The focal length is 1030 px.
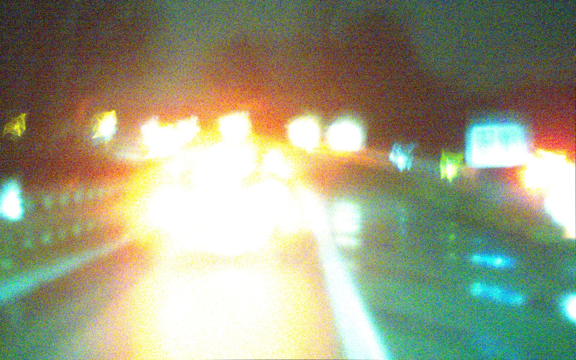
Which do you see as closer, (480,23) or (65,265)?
(65,265)

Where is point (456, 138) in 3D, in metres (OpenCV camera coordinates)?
(5.41, -1.19, 32.71)

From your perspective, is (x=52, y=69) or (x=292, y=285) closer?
(x=292, y=285)

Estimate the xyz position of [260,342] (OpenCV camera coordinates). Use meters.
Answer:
(-0.22, 1.42, 8.81)

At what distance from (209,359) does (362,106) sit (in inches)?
2173

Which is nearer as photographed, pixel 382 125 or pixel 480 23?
pixel 480 23

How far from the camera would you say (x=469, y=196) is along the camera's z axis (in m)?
32.6

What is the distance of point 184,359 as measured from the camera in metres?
7.97

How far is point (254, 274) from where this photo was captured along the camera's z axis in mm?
14087

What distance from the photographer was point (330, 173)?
62.7 m

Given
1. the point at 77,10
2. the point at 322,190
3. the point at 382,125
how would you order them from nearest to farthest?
the point at 77,10 < the point at 382,125 < the point at 322,190

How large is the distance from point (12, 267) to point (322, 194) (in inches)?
2291

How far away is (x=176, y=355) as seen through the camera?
8203mm

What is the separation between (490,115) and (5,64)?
15.0m

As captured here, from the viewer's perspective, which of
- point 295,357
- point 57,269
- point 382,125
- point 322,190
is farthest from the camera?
point 322,190

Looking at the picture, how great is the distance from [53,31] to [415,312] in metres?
23.2

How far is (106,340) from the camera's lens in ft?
29.5

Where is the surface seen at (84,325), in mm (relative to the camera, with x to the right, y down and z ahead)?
(-1915, 1409, 9756)

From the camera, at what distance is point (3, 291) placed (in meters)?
12.4

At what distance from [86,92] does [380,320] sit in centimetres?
3003

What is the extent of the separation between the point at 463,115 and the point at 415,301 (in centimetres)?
2204

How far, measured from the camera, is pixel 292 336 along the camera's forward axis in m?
8.93

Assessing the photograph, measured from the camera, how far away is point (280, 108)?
7178 centimetres
